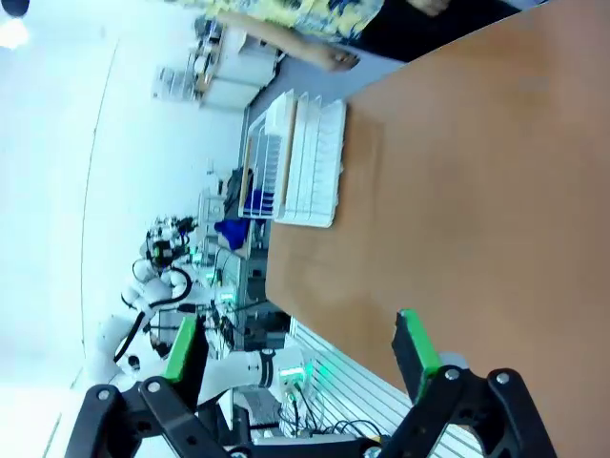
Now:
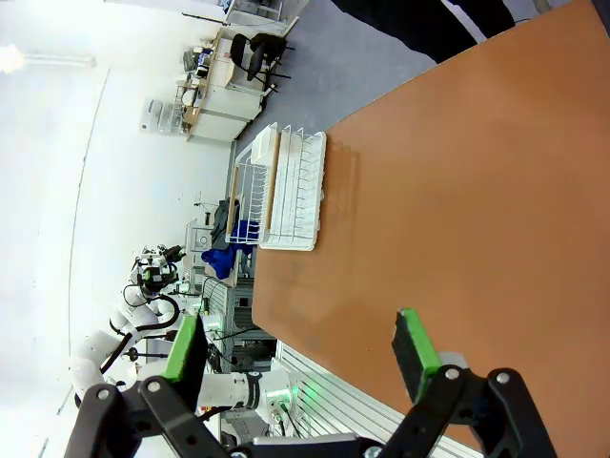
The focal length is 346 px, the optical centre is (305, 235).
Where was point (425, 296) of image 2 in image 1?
[452, 284]
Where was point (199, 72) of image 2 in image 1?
[211, 39]
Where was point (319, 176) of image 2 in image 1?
[338, 148]
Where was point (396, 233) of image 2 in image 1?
[422, 214]
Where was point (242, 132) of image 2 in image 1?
[255, 98]
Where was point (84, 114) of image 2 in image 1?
[94, 85]
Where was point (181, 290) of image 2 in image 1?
[194, 260]
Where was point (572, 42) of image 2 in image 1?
out of view
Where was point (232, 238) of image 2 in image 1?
[245, 210]
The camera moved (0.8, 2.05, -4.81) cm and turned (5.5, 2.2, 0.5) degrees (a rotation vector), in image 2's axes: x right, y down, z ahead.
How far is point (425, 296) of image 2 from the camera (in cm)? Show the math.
In image 1: (452, 284)
Lens distortion: too large to triangulate
Estimated depth: about 52.2 cm
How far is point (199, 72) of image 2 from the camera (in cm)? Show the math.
In image 1: (211, 39)
Lens distortion: too large to triangulate
Estimated depth: about 435.9 cm
